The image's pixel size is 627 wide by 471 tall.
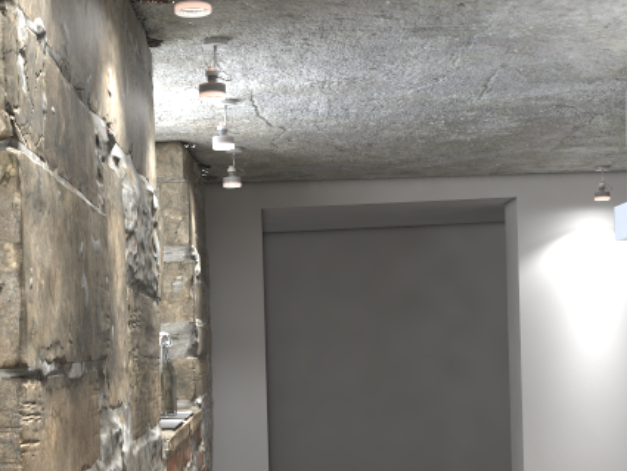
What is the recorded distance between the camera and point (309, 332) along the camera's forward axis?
7.97 metres

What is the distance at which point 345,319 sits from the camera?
799 cm

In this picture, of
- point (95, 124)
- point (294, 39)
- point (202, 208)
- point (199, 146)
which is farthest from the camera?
point (202, 208)

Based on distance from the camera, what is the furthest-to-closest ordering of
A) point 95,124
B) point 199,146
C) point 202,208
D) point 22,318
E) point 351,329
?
1. point 351,329
2. point 202,208
3. point 199,146
4. point 95,124
5. point 22,318

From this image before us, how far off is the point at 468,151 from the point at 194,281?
1.40 m

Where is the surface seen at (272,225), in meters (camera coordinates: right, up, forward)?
(-0.24, 0.06, 7.56)

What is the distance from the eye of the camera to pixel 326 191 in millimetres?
6676

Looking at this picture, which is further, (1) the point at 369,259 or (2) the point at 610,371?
(1) the point at 369,259

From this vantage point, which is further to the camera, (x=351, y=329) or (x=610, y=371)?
(x=351, y=329)

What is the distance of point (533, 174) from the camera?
265 inches

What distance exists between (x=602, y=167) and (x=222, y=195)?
188 cm

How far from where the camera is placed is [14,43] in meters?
1.61

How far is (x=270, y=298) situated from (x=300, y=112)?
10.9 ft

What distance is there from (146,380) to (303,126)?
2.11 meters

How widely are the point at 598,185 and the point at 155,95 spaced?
2.88m

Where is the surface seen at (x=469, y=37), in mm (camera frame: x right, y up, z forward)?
(433, 545, 3733)

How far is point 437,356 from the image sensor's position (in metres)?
7.99

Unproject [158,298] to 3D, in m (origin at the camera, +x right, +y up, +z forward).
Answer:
(-0.42, -0.17, 3.51)

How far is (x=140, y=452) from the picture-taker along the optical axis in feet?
9.60

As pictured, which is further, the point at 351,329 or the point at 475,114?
the point at 351,329

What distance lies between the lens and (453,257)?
26.4ft

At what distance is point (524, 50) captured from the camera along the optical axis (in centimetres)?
392

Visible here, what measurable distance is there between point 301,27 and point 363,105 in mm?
1182
